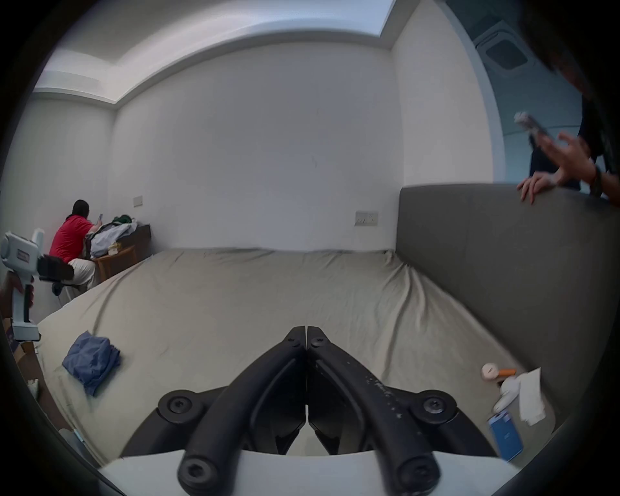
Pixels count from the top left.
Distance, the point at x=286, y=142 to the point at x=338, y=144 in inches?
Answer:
approx. 14.9 in
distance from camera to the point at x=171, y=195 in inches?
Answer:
approx. 51.1 in
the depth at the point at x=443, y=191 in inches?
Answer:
approx. 27.8 in
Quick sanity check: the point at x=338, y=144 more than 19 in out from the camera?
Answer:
yes
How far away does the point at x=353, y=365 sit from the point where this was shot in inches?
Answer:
approx. 2.6 in
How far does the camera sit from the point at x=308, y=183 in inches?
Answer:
approx. 50.0 in
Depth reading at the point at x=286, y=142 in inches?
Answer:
approx. 46.9 in
